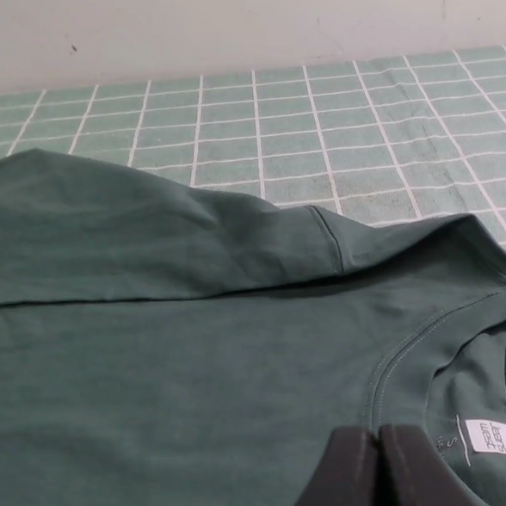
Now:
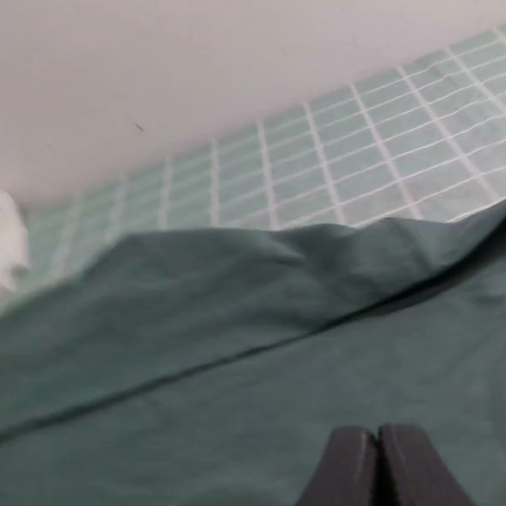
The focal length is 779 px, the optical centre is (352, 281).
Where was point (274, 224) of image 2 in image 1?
[192, 181]
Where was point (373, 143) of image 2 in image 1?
[313, 129]
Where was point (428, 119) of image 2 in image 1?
[372, 121]
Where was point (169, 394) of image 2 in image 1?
[36, 324]
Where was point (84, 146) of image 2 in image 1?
[12, 46]
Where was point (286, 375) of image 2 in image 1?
[164, 334]
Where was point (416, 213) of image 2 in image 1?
[339, 209]
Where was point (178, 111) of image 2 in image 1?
[121, 39]
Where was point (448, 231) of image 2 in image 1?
[368, 234]
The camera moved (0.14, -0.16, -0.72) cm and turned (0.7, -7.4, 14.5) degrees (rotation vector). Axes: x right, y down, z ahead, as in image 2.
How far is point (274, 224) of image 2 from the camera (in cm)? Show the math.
In image 1: (192, 181)
Lens distortion: small
With the camera's turn undone = (192, 181) rotated by (-0.7, 7.4, -14.5) degrees = (276, 222)
Disparity in x = 276 - 274 = 2 px, too small to triangulate
Depth by eye ≈ 56.6 cm
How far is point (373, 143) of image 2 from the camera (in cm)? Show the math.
In image 1: (313, 129)
Lens distortion: small
With the camera's turn undone = (313, 129) rotated by (-0.7, 7.4, -14.5) degrees = (377, 141)
Disparity in x = 377 - 373 = 4 px, too small to triangulate
Depth by eye ≈ 62.2 cm
